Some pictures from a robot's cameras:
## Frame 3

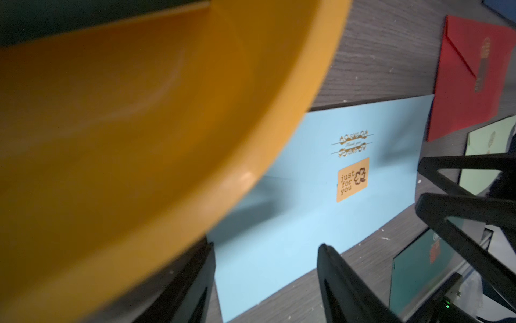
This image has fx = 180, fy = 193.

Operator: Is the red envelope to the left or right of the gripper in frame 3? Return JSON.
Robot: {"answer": "right"}
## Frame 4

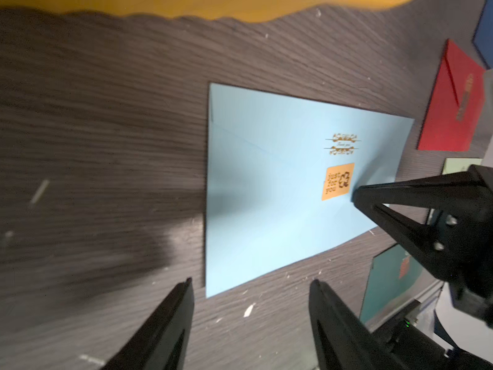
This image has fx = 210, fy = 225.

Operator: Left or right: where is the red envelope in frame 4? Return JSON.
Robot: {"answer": "right"}
